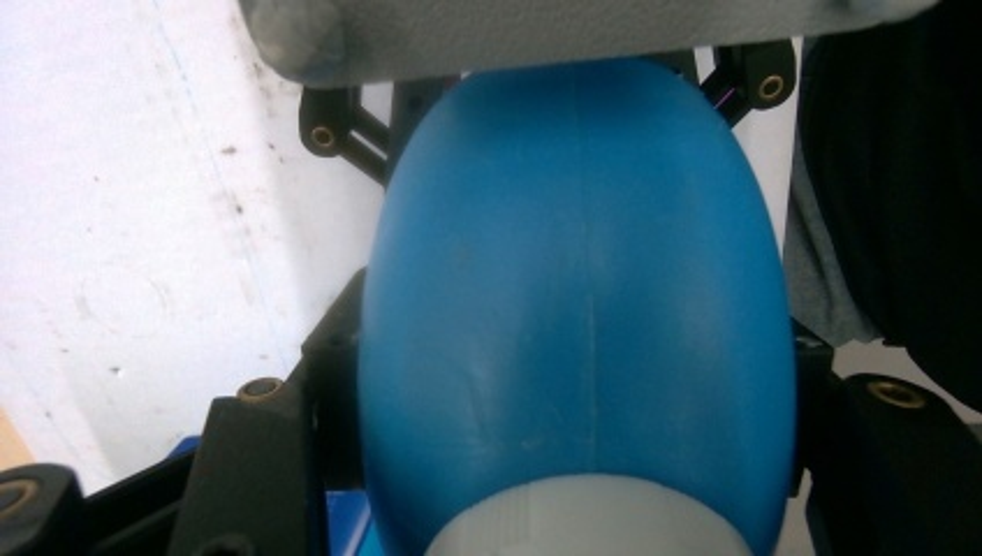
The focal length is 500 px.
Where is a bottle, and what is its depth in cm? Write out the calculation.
Location: (580, 313)
Endpoints: (362, 306), (786, 306)
Apparent size = 786 - 362 = 424 px
Real size ≈ 5.9 cm
Distance from the camera = focal length × real size / apparent size = 500 × 5.9 / 424 = 7.0 cm
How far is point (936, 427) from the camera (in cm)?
6.5
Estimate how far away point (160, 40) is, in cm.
24.3
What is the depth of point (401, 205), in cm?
7.4
